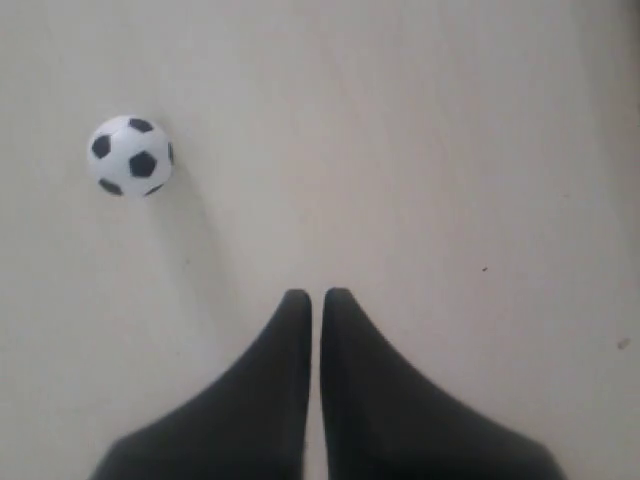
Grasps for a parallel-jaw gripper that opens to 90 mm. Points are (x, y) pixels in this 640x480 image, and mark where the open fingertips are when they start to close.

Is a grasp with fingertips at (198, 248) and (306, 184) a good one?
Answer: No

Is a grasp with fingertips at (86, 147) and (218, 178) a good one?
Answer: Yes

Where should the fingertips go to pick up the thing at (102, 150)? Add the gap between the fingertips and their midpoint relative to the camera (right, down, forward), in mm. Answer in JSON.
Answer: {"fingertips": [[115, 198], [209, 128]], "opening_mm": 64, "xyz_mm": [-71, -24, 223]}

